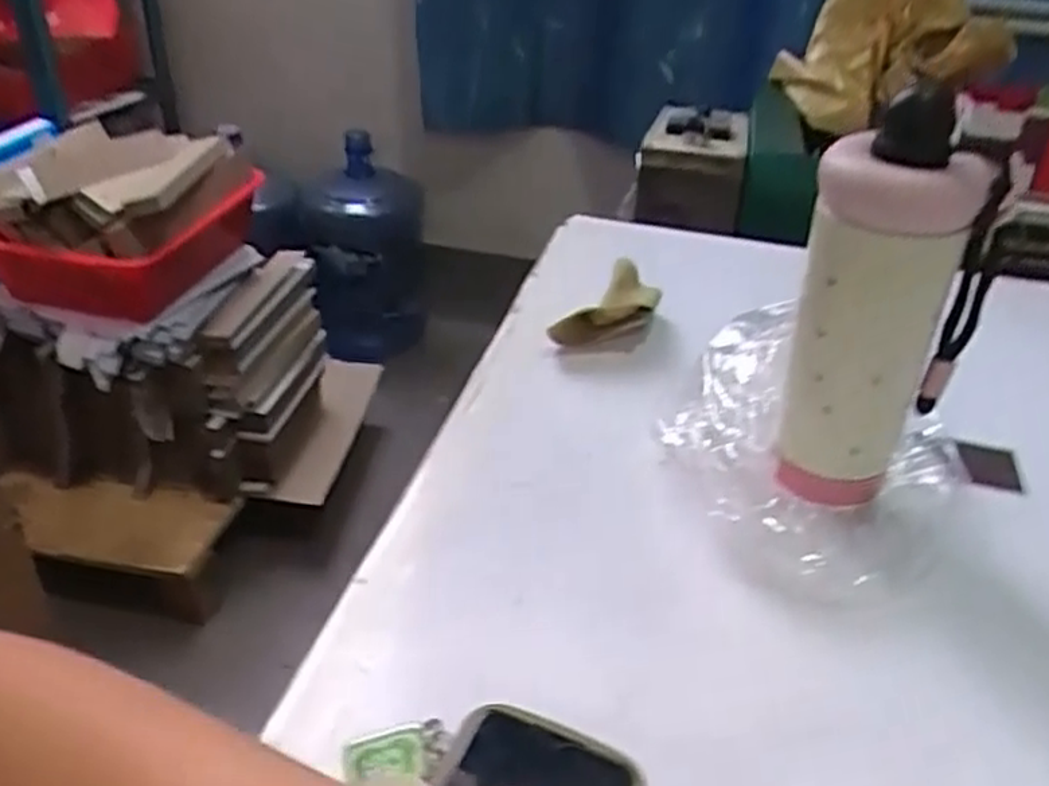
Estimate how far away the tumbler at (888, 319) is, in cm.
49.1
